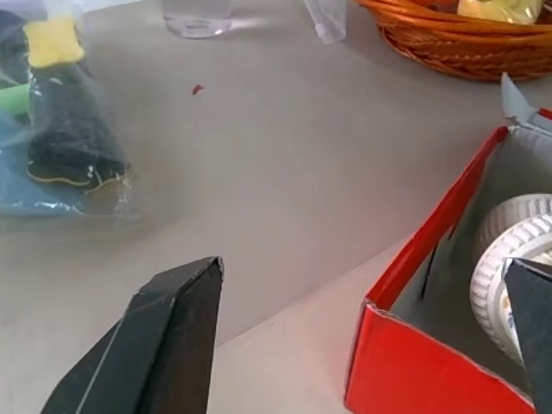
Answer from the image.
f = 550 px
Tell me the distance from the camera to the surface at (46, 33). 12.5 inches.
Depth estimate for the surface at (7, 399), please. 8.8 inches.
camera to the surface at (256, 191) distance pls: 12.3 inches.
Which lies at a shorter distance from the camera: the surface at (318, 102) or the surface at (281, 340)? The surface at (281, 340).
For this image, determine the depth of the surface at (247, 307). 10.0 inches.
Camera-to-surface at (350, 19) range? 18.4 inches.
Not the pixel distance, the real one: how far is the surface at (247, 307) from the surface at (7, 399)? 4.2 inches.
